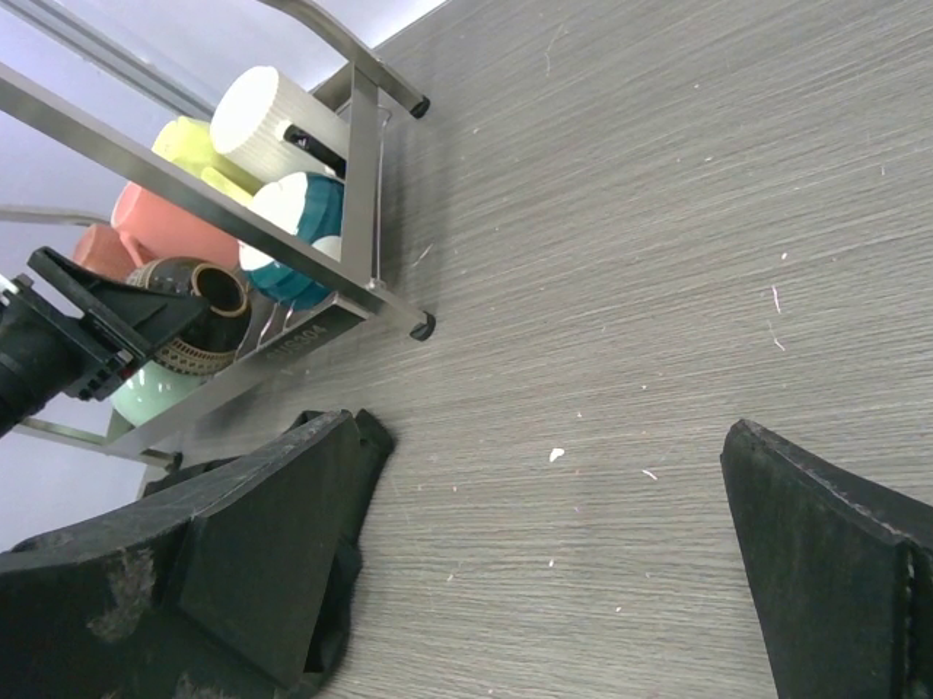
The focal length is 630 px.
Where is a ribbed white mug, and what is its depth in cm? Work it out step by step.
Pixel: (267, 105)
Endpoints: (253, 176), (308, 93)
Size in the image = sqrt((308 - 253)^2 + (176 - 93)^2) = 100 px
Real size ≈ 8.2 cm
Depth = focal length * real size / size in the image = 630 * 8.2 / 100 = 51.7 cm
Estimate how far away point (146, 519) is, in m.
0.09
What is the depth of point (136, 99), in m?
0.85
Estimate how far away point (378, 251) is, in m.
0.58
